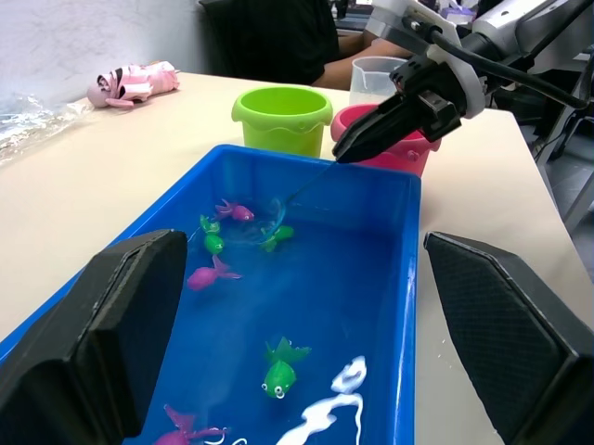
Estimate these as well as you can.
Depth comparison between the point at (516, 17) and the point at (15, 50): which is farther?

The point at (15, 50).

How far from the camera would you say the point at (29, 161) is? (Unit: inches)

20.6 in.

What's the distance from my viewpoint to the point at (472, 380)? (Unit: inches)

3.2 in.

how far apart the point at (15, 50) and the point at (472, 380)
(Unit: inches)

32.1 in.

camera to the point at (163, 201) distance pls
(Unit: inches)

11.1 in.

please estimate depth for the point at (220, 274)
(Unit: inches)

11.9 in.

